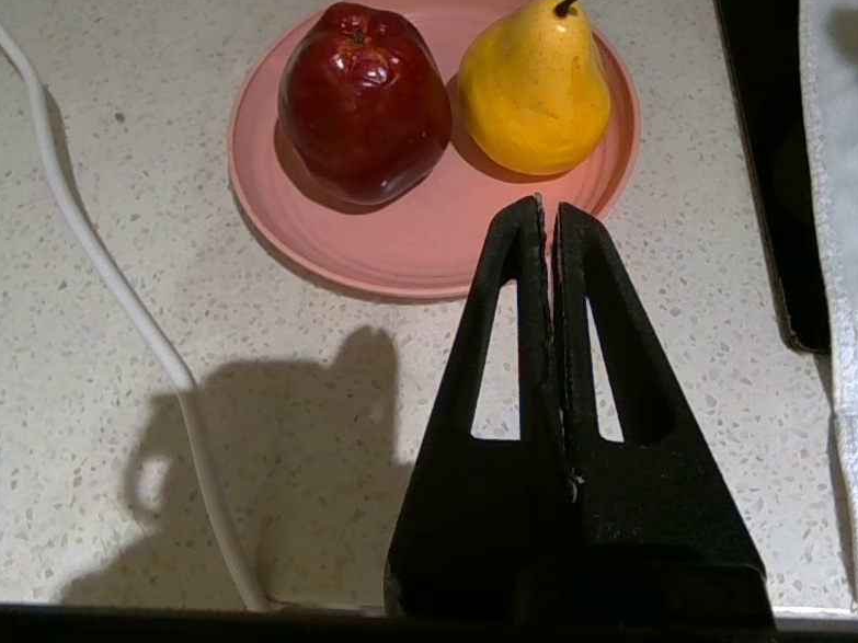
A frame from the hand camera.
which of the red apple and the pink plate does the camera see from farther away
The pink plate.
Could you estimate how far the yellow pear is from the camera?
12.3 inches.
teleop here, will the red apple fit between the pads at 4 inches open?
Yes.
